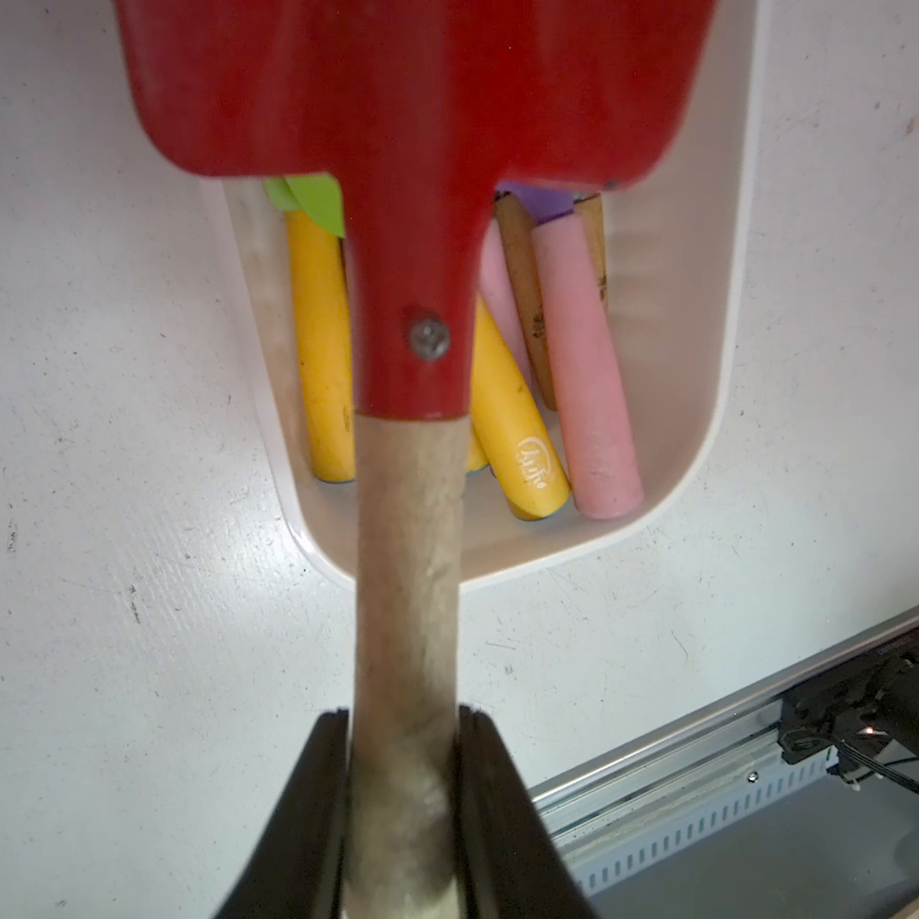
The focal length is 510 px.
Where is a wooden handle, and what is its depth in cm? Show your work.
Location: (392, 697)
Edges: (356, 666), (456, 668)
Size in the image = √((456 − 356)² + (668 − 666)²) = 100 px
Actual size ≈ 1.5 cm
Distance = focal length × actual size ÷ size in the image = 510 × 1.5 ÷ 100 = 7.7 cm
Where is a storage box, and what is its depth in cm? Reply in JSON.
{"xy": [673, 221], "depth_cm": 18.8}
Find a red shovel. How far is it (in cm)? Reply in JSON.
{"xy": [428, 100], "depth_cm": 6.3}
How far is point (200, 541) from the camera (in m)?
0.220
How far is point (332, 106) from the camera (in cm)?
6.5
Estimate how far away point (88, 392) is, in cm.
19.0
